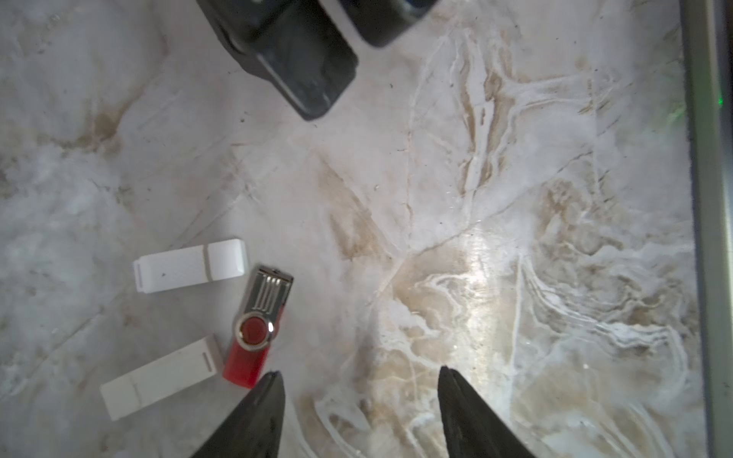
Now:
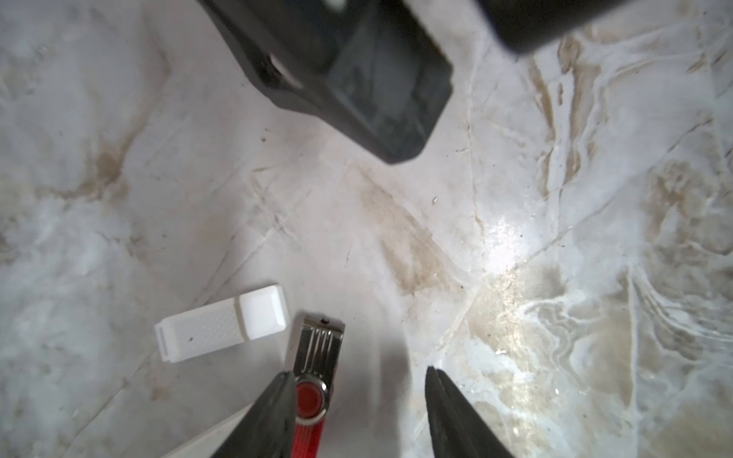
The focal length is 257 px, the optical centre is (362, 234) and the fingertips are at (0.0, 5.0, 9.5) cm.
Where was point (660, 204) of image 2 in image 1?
[548, 211]
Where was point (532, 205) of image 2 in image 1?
[451, 200]
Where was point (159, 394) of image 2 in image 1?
[130, 320]
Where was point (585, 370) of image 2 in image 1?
[478, 332]
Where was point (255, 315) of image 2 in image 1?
[219, 261]
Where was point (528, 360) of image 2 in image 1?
[435, 321]
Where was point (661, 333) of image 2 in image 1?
[537, 310]
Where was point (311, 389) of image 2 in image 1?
[258, 322]
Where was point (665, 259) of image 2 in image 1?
[547, 253]
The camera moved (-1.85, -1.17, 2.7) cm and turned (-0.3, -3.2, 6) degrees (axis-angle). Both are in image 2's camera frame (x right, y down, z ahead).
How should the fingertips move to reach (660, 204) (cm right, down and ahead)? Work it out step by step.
Same point in image 1: (548, 211)
Lens distortion: small
Corrected for the turn = (548, 211) rotated by (0.3, 3.2, -6) degrees = (567, 188)
Shift in x = 567 - 660 = -93 px
Pixels from centre = 567 - 362 = 205 px
Depth = (focal length * move right - pixels from centre * move ahead) / shift = (257 * (-1.85) - 205 * 2.7) / (-93) = (-475.45 - 553.5) / (-93) = -1028.95 / (-93) = 11.1 cm
Right of the camera = (x - centre x) * depth / focal length = (660 - 362) * 11.1 / 257 = 12.9 cm
Down from the camera = (y - centre y) * depth / focal length = (204 - 234) * 11.1 / 257 = -1.3 cm
Offset = (right, down, depth) - fingertips = (12.9, -1.3, 11.1) - (0.0, 5.0, 9.5) = (12.9, -6.3, 1.6) cm
Between the fingers? no
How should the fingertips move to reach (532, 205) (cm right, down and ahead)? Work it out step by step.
Same point in image 1: (451, 200)
Lens distortion: small
Corrected for the turn = (451, 200) rotated by (0.3, 3.2, -6) degrees = (463, 188)
Shift in x = 463 - 532 = -69 px
Pixels from centre = 463 - 362 = 101 px
Depth = (focal length * move right - pixels from centre * move ahead) / shift = (257 * (-1.85) - 101 * 2.7) / (-69) = (-475.45 - 272.7) / (-69) = -748.15 / (-69) = 10.8 cm
Right of the camera = (x - centre x) * depth / focal length = (532 - 362) * 10.8 / 257 = 7.1 cm
Down from the camera = (y - centre y) * depth / focal length = (205 - 234) * 10.8 / 257 = -1.2 cm
Offset = (right, down, depth) - fingertips = (7.1, -1.2, 10.8) - (0.0, 5.0, 9.5) = (7.1, -6.2, 1.3) cm
Between the fingers? no
